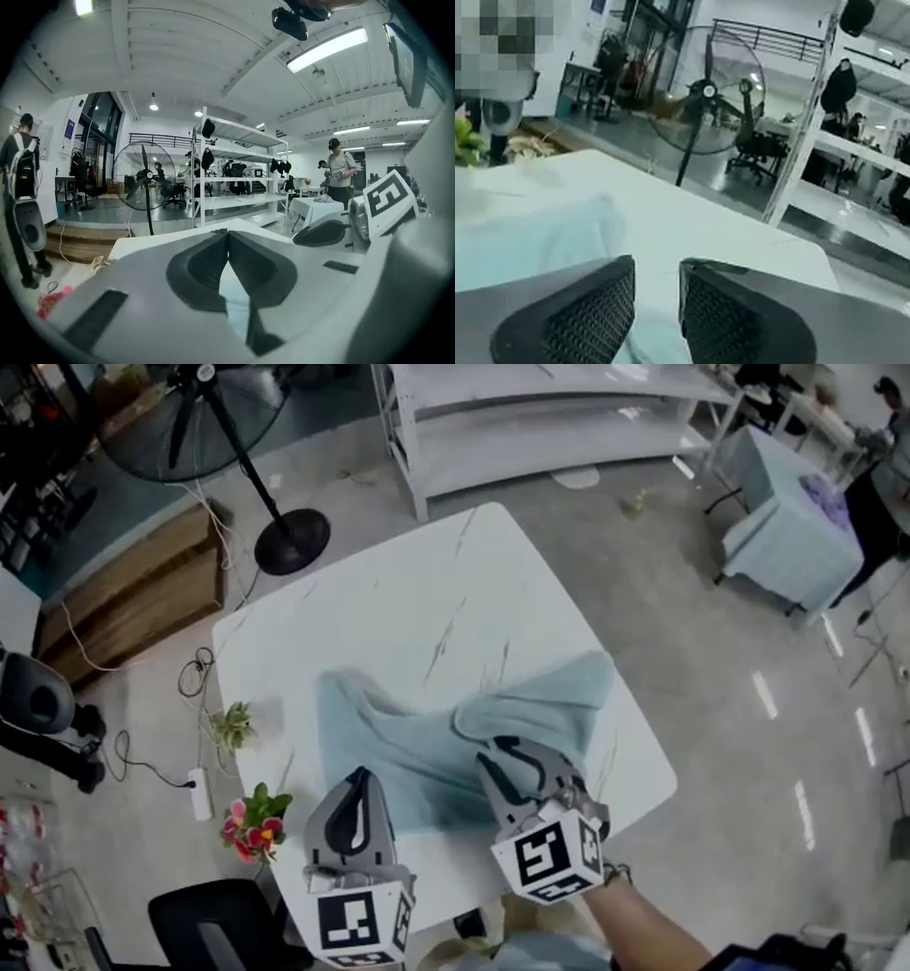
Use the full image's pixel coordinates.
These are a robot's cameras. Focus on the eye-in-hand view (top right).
The range from the camera to the spot at pixel (547, 255) is 0.27 meters.
The straight-line distance between the spot at pixel (674, 278) and the spot at pixel (547, 255) is 0.17 meters.
In this image, the depth of the spot at pixel (674, 278) is roughly 0.32 meters.
Taking depth into account, the spot at pixel (615, 147) and the spot at pixel (807, 195) are 1.81 meters apart.
The spot at pixel (681, 60) and the spot at pixel (714, 176) sit about 1.36 meters from each other.
Depth comparison of the spot at pixel (551, 221) and the spot at pixel (615, 147): the farther is the spot at pixel (615, 147).
